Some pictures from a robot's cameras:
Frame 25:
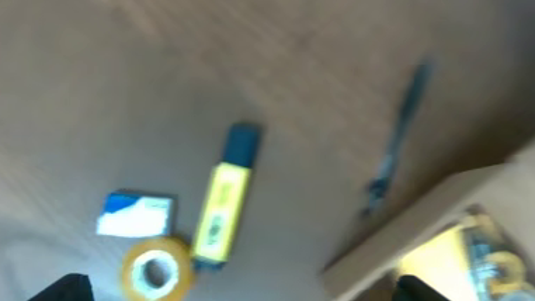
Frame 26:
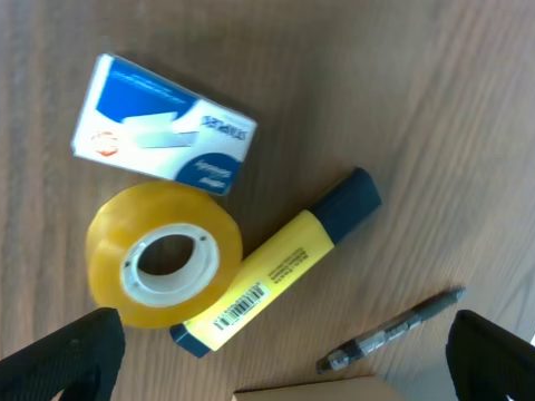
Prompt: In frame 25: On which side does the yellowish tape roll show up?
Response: left

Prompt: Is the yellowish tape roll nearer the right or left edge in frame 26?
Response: left

